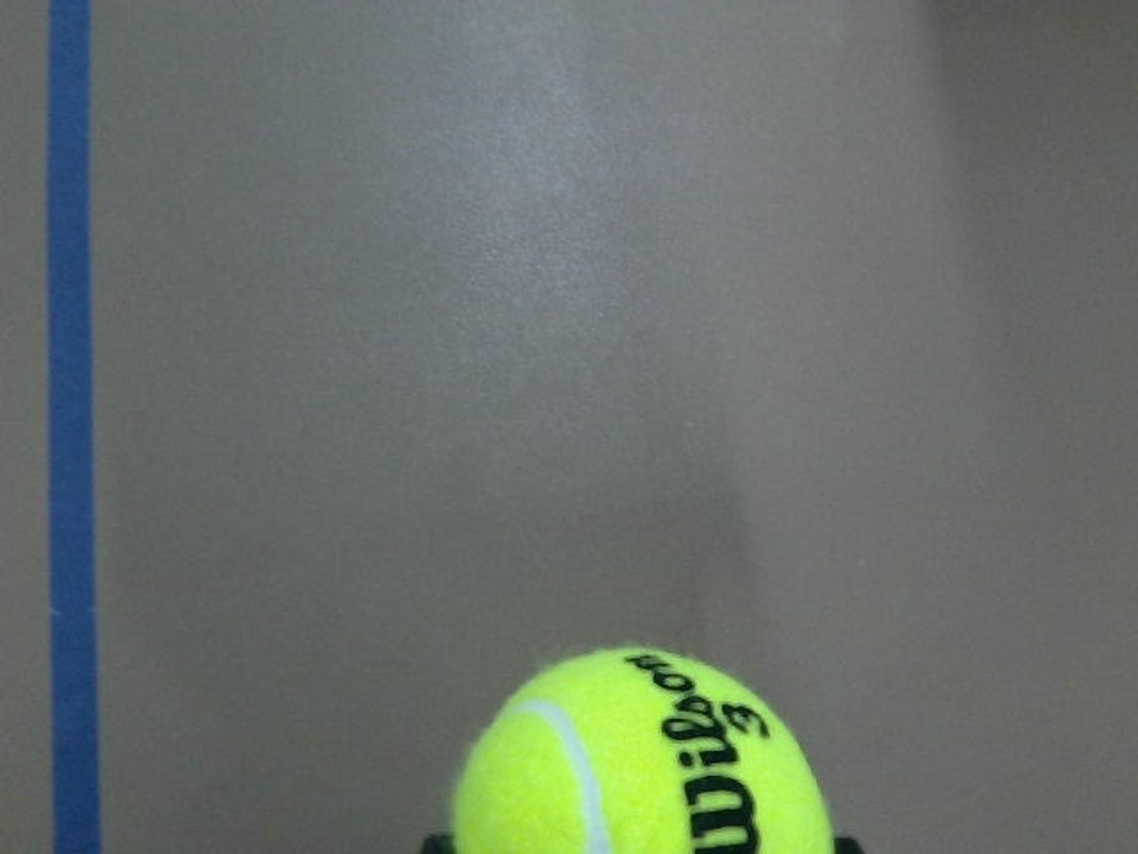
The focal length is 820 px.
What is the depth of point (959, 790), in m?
0.20
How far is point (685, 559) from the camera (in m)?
0.21
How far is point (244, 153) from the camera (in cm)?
21.6
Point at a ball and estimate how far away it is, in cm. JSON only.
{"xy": [633, 748], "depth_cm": 13.3}
